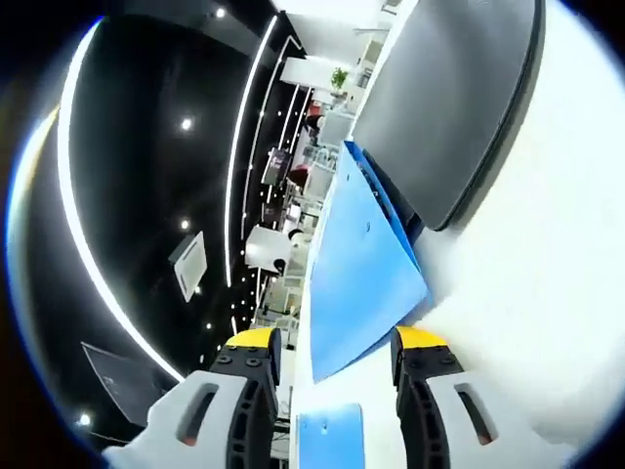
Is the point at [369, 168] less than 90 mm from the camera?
No.
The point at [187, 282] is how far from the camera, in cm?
Around 276.8 cm.
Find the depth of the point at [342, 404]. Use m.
Around 0.167 m.
